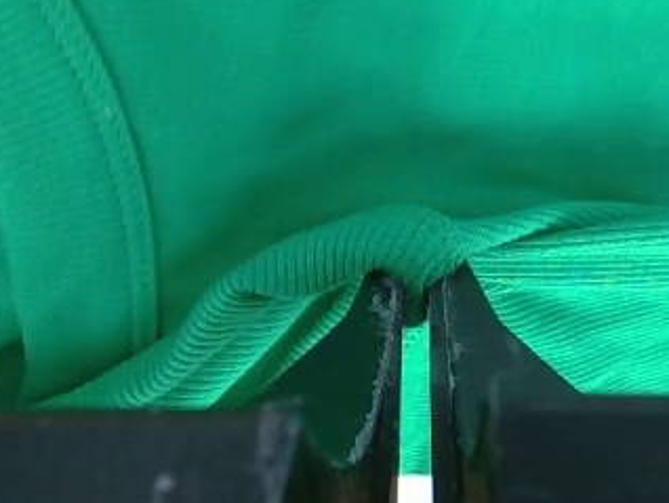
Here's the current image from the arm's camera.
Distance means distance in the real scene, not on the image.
A straight line from the spot at pixel (558, 192) to the spot at pixel (613, 196) would be 1.5 centimetres long.
Seen from the camera, the spot at pixel (558, 192) lies at a depth of 17.6 centimetres.
Depth comparison of the spot at pixel (613, 196) and the spot at pixel (312, 83): the farther is the spot at pixel (613, 196).
Measured in 3D, the distance from the spot at pixel (160, 354) to the spot at pixel (604, 68) is 10.5 centimetres.
The Euclidean distance from the spot at pixel (312, 83) to the spot at pixel (280, 89) measures 0.6 centimetres.
From the viewpoint of this photo, the spot at pixel (160, 354) is 16.7 centimetres away.
From the lens, the spot at pixel (280, 89) is about 15.3 centimetres away.
The spot at pixel (192, 137) lies at roughly 15.5 centimetres from the camera.
